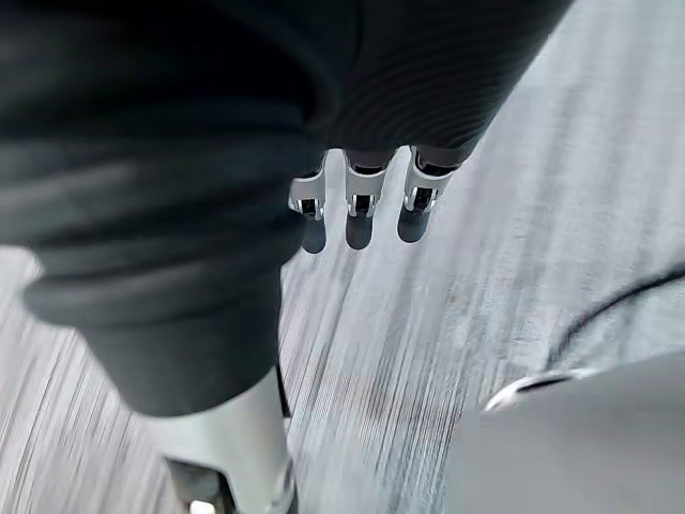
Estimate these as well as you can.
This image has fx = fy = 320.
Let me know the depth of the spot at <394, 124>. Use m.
~0.075 metres
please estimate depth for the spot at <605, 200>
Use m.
~0.432 metres
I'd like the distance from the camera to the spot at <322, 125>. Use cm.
~6.4 centimetres
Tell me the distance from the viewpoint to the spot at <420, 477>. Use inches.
~17.6 inches
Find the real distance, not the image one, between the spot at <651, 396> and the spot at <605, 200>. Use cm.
~32.2 centimetres
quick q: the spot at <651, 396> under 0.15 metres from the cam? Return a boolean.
false
